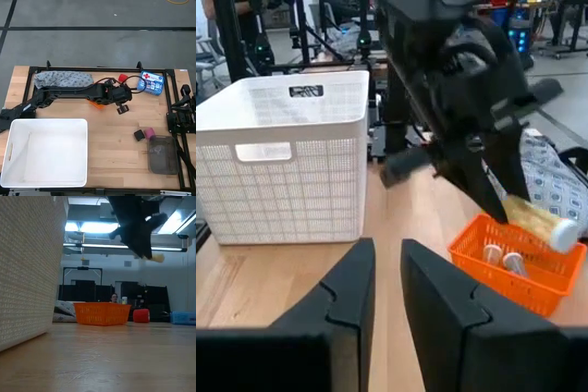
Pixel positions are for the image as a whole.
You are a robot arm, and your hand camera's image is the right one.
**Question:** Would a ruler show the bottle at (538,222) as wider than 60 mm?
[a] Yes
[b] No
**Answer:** b

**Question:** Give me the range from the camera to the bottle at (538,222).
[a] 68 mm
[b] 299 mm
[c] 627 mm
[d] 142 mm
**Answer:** b

